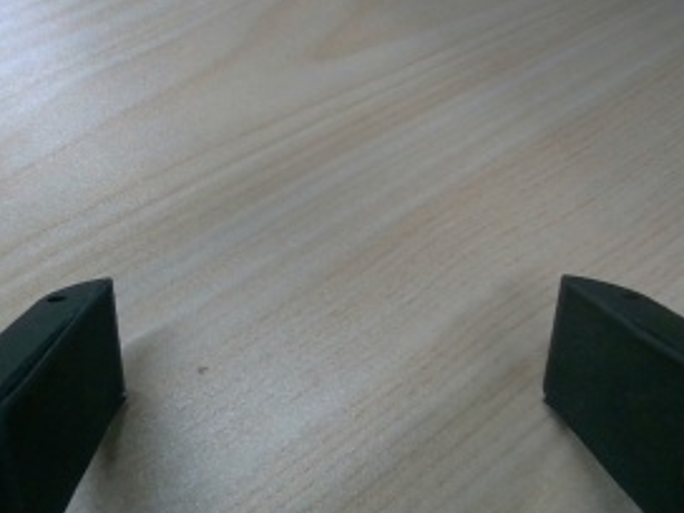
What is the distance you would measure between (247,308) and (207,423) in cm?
2.5

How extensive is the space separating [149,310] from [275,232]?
32 millimetres

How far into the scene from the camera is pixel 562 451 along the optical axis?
10.3 cm

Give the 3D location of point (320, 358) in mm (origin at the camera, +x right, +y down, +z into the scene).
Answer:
(-4, 20, 108)

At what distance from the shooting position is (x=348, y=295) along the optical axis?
0.12m

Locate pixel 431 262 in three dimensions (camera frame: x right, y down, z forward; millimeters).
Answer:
(19, 1, 121)

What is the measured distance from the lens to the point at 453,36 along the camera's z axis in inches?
6.25

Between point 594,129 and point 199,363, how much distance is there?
0.371ft

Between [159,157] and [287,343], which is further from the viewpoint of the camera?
[159,157]

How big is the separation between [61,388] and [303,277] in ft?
0.19

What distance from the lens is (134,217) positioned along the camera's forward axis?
12.0 cm

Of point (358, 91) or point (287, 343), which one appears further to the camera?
point (358, 91)

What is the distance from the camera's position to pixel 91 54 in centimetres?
14.5

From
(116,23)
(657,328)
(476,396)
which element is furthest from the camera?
(116,23)

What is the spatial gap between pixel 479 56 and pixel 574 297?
92 millimetres

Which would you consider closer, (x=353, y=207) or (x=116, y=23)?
(x=353, y=207)

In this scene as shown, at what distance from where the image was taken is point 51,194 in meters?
0.12

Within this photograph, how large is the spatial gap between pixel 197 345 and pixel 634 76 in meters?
0.14

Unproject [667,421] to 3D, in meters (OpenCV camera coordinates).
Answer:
(0.040, 0.020, 0.071)

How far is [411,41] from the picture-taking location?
15.6 cm

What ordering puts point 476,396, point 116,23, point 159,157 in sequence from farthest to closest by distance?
point 116,23, point 159,157, point 476,396

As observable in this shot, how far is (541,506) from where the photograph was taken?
98 mm

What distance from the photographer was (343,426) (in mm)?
101
